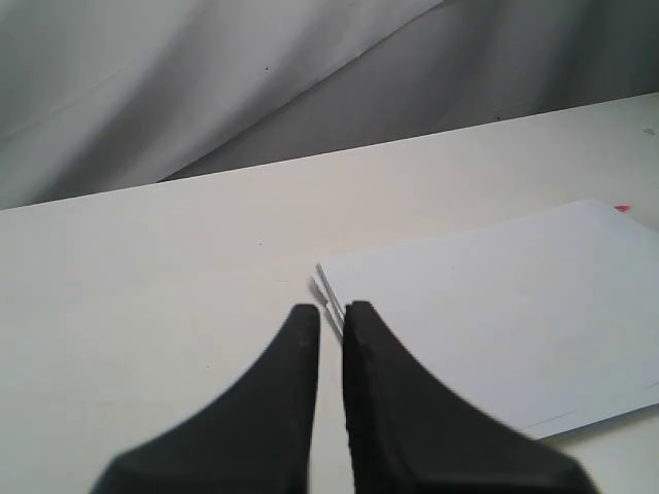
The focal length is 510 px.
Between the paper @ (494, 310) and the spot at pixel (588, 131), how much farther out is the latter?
13.2 in.
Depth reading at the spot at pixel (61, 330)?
17.0 in.
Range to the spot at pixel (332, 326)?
16.3 in.
